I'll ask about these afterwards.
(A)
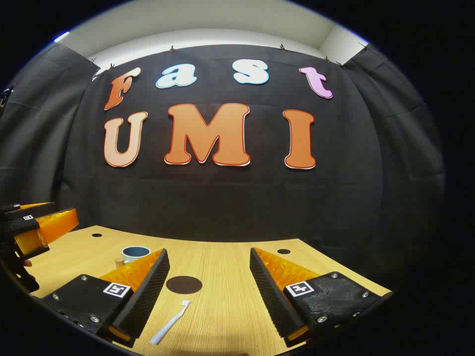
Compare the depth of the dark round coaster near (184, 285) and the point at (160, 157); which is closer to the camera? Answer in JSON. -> {"value": "dark round coaster near (184, 285)"}
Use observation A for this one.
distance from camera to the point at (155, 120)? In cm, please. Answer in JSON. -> {"value_cm": 62.5}
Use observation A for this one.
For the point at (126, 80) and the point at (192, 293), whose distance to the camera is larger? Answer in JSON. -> {"value": "point at (126, 80)"}
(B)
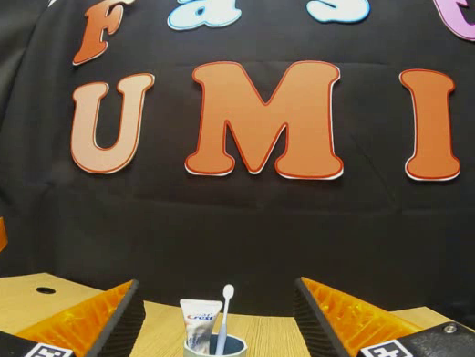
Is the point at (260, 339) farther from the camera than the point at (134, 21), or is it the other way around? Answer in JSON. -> {"value": "point at (134, 21)"}
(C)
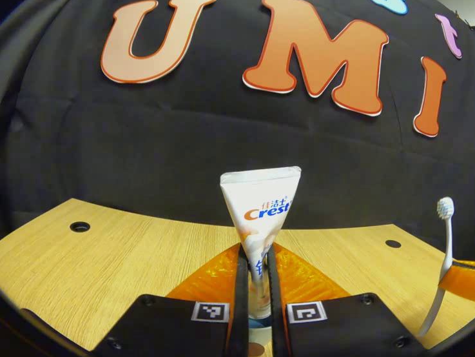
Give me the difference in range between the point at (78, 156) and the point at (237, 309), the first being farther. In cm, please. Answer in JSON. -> {"value_cm": 41.7}
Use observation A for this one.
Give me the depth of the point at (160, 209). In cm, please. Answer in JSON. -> {"value_cm": 64.1}
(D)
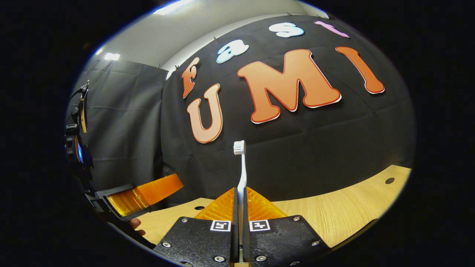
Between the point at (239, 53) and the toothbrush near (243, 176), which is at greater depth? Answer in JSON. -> {"value": "point at (239, 53)"}
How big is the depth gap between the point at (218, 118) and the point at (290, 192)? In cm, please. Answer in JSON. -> {"value_cm": 16.3}
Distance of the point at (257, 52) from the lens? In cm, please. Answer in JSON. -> {"value_cm": 44.7}
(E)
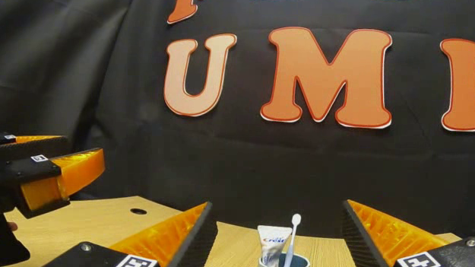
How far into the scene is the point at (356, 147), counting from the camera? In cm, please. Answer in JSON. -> {"value_cm": 58.0}
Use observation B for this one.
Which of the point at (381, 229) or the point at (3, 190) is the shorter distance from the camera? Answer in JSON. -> {"value": "point at (381, 229)"}
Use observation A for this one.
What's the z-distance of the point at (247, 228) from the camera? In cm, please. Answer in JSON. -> {"value_cm": 66.9}
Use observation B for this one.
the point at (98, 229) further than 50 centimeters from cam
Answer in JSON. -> {"value": true}
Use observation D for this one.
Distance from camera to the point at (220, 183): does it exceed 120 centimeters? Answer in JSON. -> {"value": false}
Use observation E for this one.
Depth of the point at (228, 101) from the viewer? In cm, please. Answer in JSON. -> {"value_cm": 74.5}
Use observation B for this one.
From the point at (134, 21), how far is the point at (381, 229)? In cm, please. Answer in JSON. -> {"value_cm": 99.5}
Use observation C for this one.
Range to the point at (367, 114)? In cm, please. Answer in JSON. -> {"value_cm": 45.8}
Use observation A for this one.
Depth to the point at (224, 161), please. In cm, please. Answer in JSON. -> {"value_cm": 63.8}
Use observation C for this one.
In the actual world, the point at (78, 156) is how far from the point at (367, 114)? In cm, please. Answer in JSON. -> {"value_cm": 85.5}
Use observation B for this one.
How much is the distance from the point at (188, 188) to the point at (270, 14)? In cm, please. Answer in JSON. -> {"value_cm": 58.4}
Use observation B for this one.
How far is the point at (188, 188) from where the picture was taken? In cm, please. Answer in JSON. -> {"value_cm": 68.6}
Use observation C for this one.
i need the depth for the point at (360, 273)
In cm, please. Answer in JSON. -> {"value_cm": 36.7}
